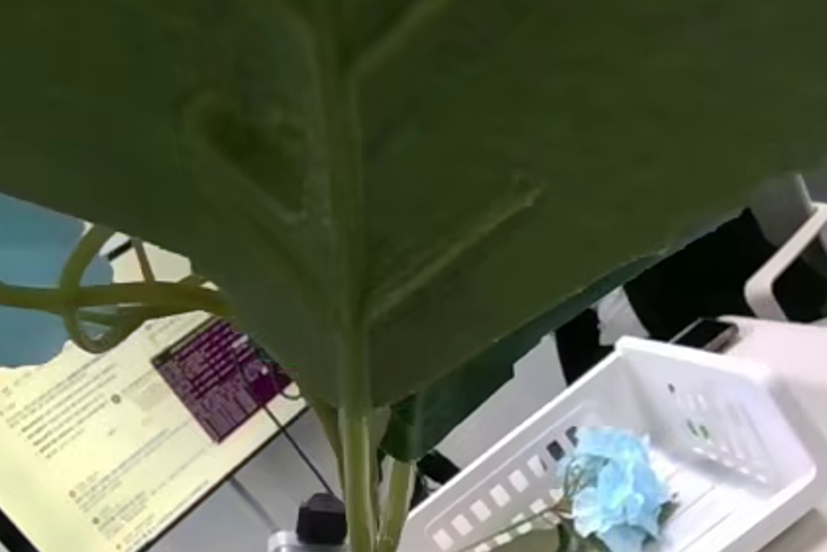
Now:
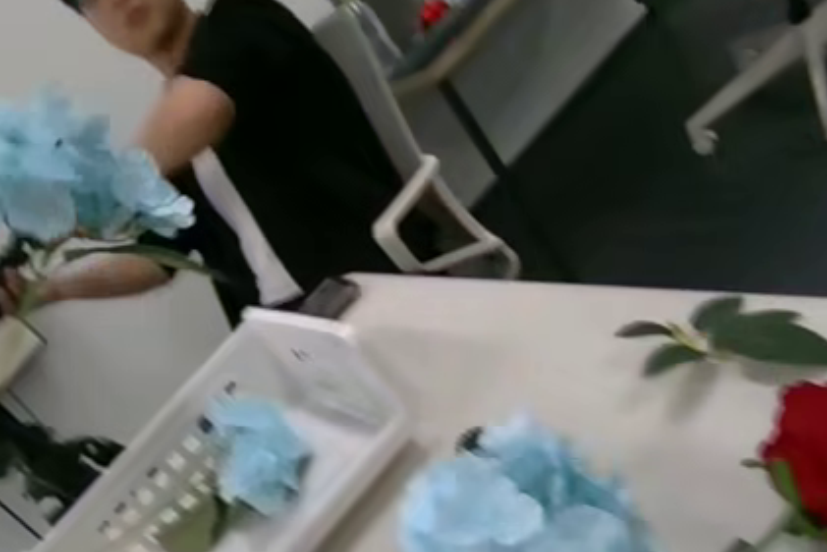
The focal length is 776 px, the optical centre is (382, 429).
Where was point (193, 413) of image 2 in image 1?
[545, 436]
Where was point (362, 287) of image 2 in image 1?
[744, 331]
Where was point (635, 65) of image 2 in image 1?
out of view
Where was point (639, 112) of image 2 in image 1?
out of view
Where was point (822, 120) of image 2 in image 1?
out of view
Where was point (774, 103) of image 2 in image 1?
out of view
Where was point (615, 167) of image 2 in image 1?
out of view
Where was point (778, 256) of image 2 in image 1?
out of view
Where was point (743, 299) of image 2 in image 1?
out of view
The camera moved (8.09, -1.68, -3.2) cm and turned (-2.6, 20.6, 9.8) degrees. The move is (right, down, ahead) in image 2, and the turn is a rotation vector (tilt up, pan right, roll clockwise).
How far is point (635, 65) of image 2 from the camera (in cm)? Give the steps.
In image 1: out of view, so can't triangulate
Depth by eye ≈ 286.3 cm
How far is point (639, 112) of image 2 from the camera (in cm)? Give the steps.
In image 1: out of view, so can't triangulate
Depth by eye ≈ 258.2 cm
